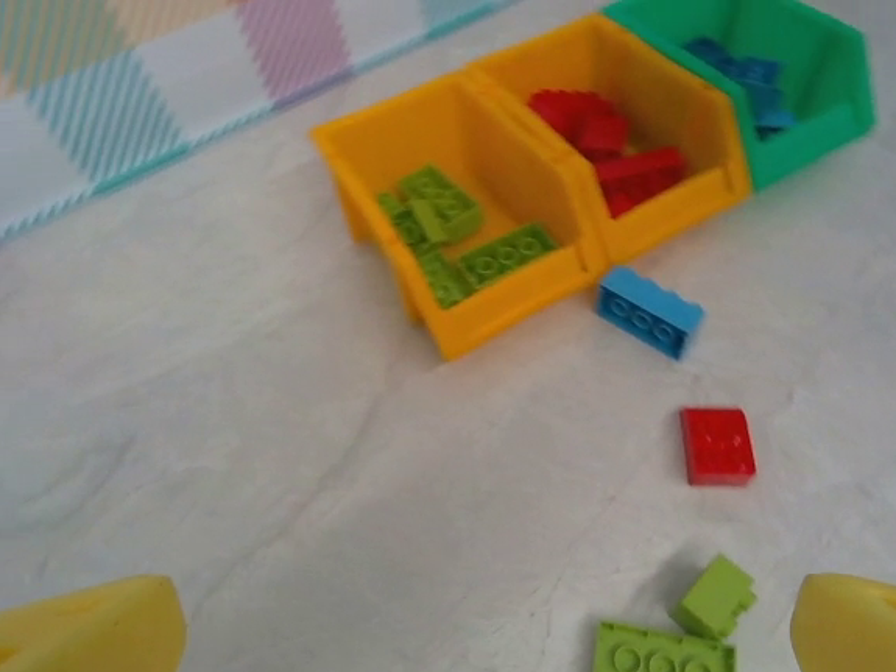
<question>If you crop this photo from the bottom edge upward, is the red lego near x=714, y=432 the last of the two to be cut away, compared with the lime green lego near x=652, y=666?</question>
<answer>Yes</answer>
<question>Should a planner that only sees the right half of the picture be able to grasp the red lego near x=714, y=432?</question>
<answer>Yes</answer>
<question>For a grab at the centre of this view, which way should the robot correct to get the red lego near x=714, y=432, right or left?</question>
<answer>Right</answer>
